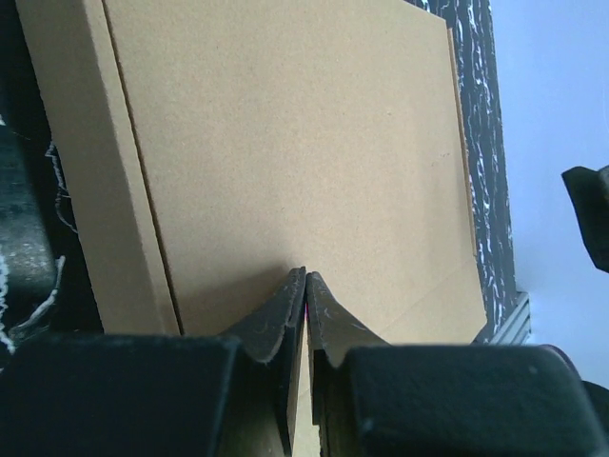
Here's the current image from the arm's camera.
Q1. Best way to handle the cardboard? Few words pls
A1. Grip an edge gently, don't crush it.

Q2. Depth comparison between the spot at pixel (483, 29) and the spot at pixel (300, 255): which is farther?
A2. spot at pixel (483, 29)

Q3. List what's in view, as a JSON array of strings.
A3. ["brown cardboard box", "dark surface with white veins", "black gripper fingers", "black object at right edge", "plain pale area at right"]

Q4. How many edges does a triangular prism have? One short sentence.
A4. A triangular prism has nine edges.

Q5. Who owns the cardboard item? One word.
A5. Unknown

